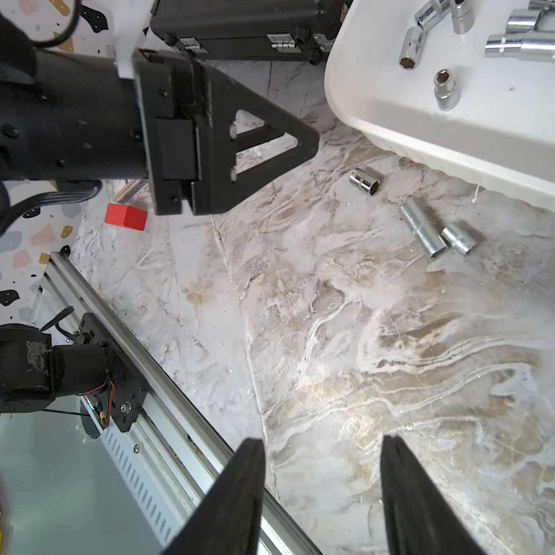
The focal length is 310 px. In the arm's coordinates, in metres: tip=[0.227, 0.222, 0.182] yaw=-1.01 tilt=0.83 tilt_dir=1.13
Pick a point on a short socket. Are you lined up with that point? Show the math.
Short socket: at (446, 83)
Going straight down, the gripper lands at: (439, 390)
Offset right in the image ~ 0.027 m
Offset up in the image ~ 0.212 m
Image right, in the arm's axes = (cos(yaw), sin(yaw)) = (cos(-1.01), sin(-1.01)) = (0.532, -0.847)
Image up, in the arm's axes = (-sin(yaw), cos(yaw)) = (0.847, 0.532)
Move = offset right * image right + offset up * image up = 0.027 * (0.532, -0.847) + 0.212 * (0.847, 0.532) = (0.194, 0.090) m
Target = tip + move = (0.227, 0.222) + (0.194, 0.090) = (0.421, 0.312) m
Distance to move = sqrt(0.194**2 + 0.090**2) = 0.214 m
Lined up (within 0.02 m)? 0.214 >= 0.02, so no
